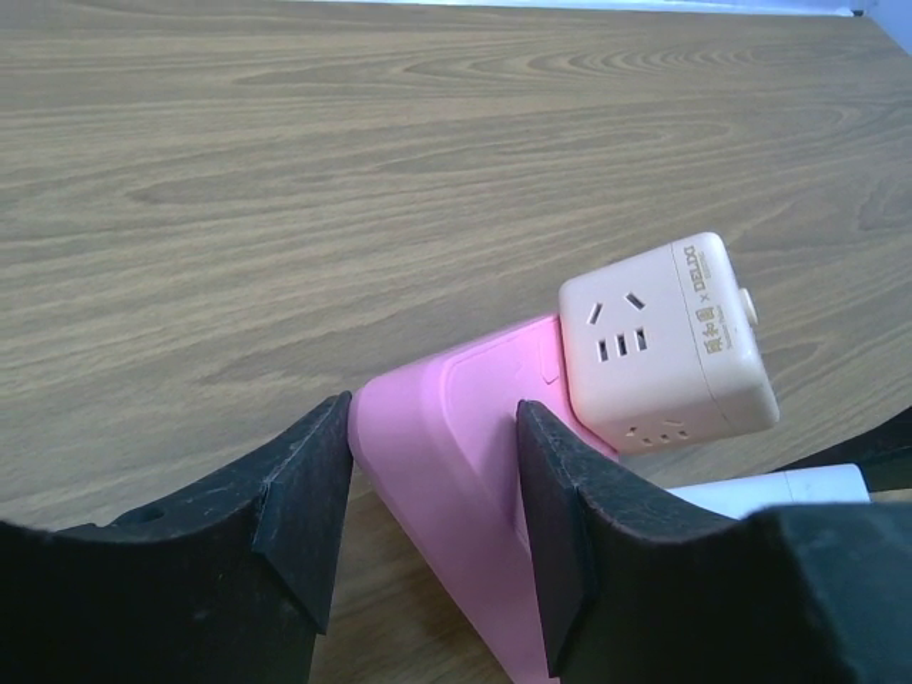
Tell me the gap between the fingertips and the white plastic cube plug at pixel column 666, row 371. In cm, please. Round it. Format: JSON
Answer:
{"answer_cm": 7}
